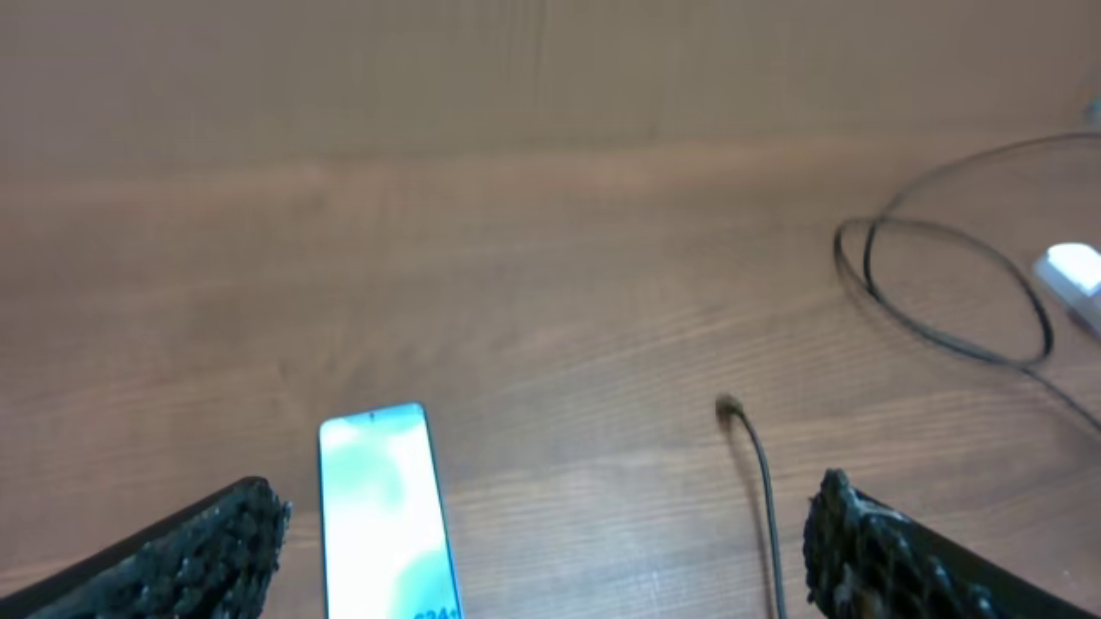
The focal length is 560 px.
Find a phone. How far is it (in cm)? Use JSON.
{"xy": [391, 582], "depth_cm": 33.3}
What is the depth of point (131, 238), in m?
0.497
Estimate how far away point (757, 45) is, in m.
0.603
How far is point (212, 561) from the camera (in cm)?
7.8
